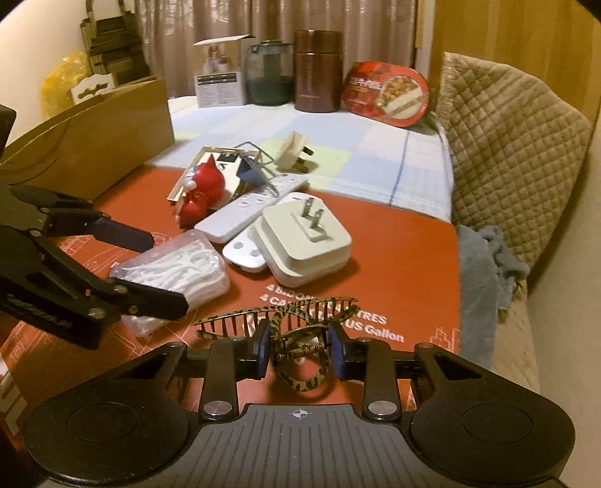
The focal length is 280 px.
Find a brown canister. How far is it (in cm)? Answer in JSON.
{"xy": [318, 50], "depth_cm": 46.9}
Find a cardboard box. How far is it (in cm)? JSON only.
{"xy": [218, 60], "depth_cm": 53.9}
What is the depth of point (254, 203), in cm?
27.2
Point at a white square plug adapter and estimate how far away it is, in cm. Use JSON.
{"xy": [303, 243], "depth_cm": 20.2}
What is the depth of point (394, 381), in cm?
6.8
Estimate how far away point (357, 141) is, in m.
0.44
